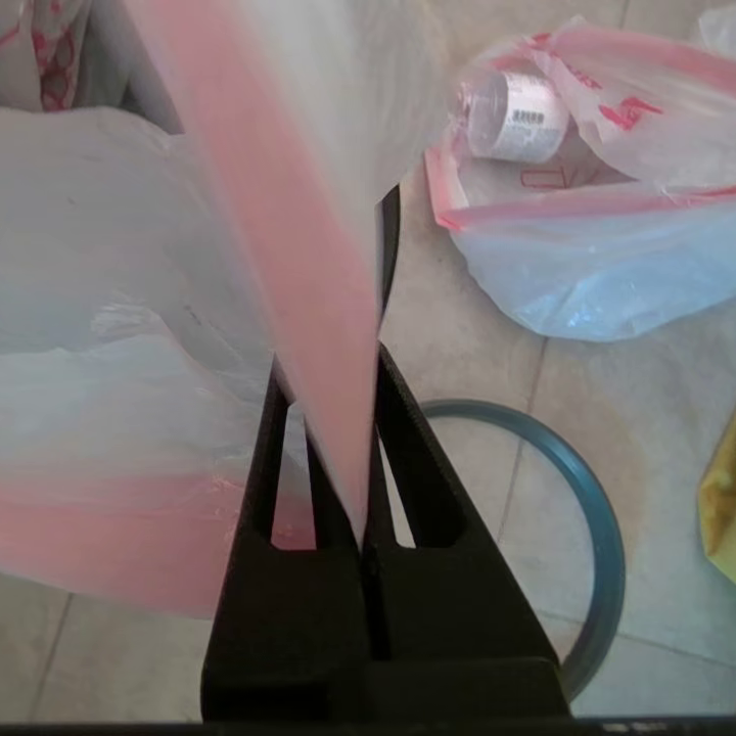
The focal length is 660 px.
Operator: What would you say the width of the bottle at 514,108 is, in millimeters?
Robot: around 77 mm
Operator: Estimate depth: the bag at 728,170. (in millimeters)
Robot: around 367 mm
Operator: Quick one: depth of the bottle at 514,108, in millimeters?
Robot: around 477 mm
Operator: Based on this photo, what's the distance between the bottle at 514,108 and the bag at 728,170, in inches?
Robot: around 6.2 in
